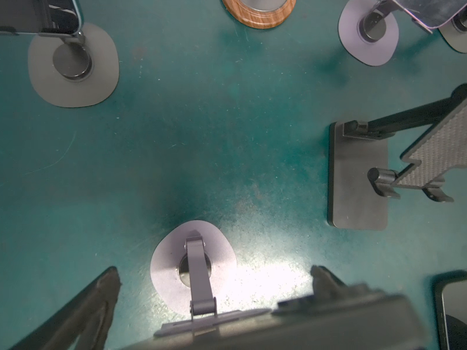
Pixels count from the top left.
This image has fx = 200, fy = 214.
**Suppose two copies of the phone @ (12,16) slid sideways at the same speed in opposite directions. Which way, right or left, is the one that exits the photo first going? Return JSON.**
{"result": "left"}

**Should the gripper head right in the camera's view if it wants to get sideways closer to the phone? Return JSON.**
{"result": "no"}

**Hooking the gray stand @ (75,67) and towing it rightward across the picture would take it which way, away from the centre or toward the centre? Return JSON.**
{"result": "toward the centre"}

